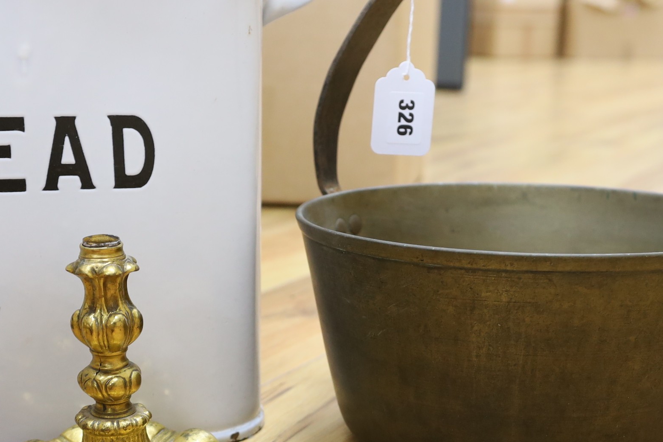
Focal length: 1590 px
Question: Which one is less deep in the scene, the brass pot rim seen at column 531, row 258 or the white auction tag seen at column 403, row 112? Reply in plain English.
Answer: Looks like the brass pot rim.

Question: How far away does the spot at column 481, row 307 sit from the point where this was shot? No need to be exact. Reply in plain English.
Answer: Around 787 millimeters.

Question: depth from camera for the spot at column 23, row 340
No need to be exact. Reply in plain English.
Answer: Its depth is about 855 millimeters.

